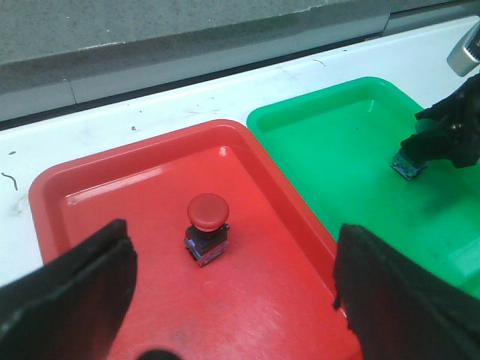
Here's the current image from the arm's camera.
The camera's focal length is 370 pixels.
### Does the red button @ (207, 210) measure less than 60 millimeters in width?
Yes.

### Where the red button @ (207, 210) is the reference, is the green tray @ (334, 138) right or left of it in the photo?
Right.

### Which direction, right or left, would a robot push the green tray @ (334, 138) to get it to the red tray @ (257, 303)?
Left.

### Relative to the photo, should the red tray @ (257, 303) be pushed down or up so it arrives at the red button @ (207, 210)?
Up.

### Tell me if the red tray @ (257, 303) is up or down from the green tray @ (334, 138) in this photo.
Down.

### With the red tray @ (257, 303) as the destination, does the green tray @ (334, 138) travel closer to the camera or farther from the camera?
Closer.

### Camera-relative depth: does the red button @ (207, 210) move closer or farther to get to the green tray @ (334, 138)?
Farther.

